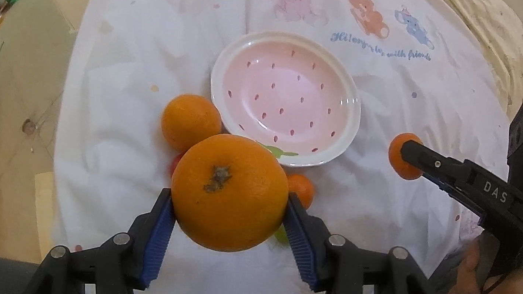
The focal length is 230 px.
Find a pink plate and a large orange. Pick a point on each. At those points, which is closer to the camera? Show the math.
Pink plate: at (279, 91), depth ~ 29.5 cm
Large orange: at (230, 190), depth ~ 9.4 cm
Depths: 9.4 < 29.5
Closer to the camera: large orange
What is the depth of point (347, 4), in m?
0.354
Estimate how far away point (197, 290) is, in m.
0.186
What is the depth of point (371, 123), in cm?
27.4
